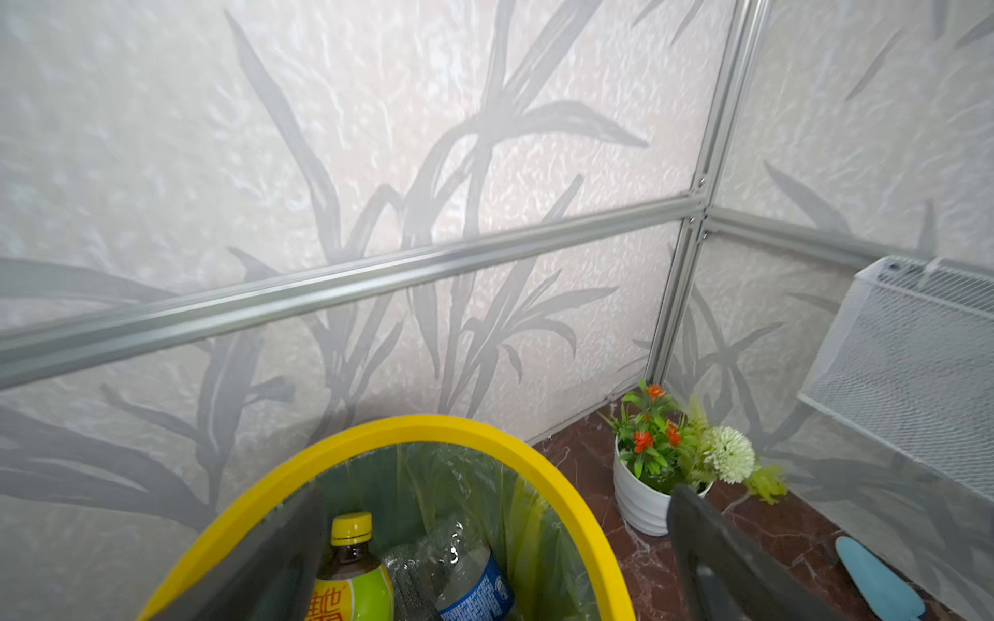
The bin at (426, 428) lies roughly twenty-two centimetres from the fingertips.
